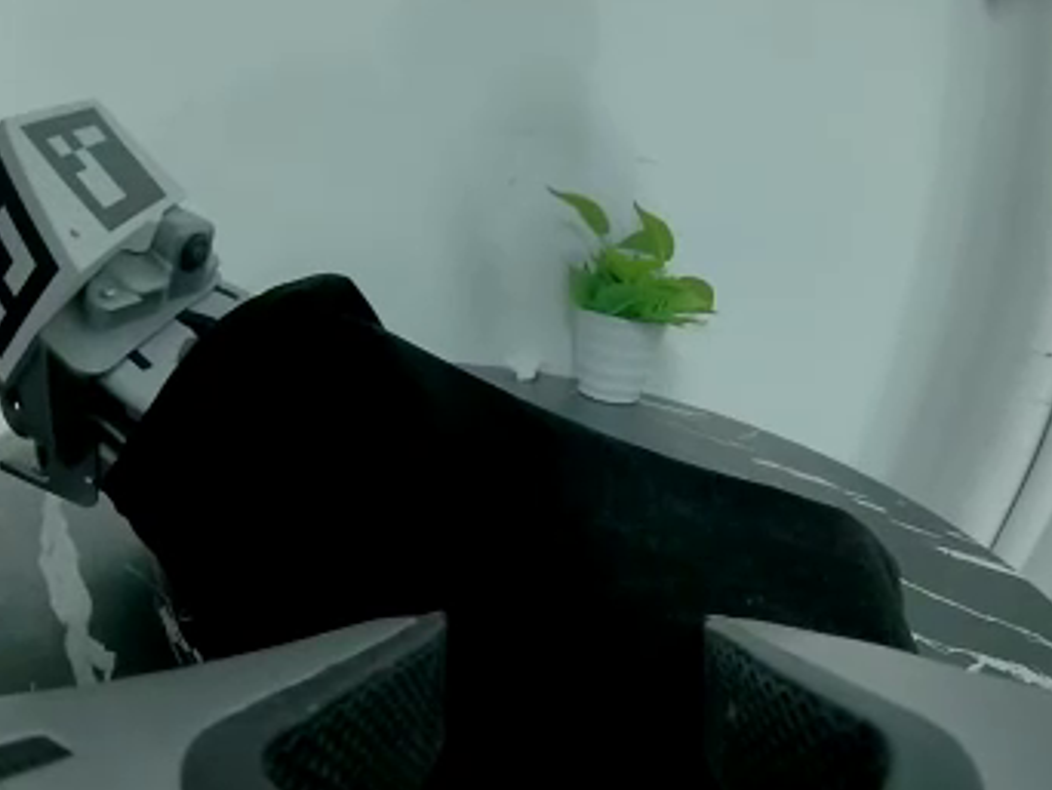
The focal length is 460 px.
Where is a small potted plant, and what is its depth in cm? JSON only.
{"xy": [625, 296], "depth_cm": 49.2}
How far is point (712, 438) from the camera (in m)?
0.46
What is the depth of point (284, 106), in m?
0.44
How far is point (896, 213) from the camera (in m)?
0.57
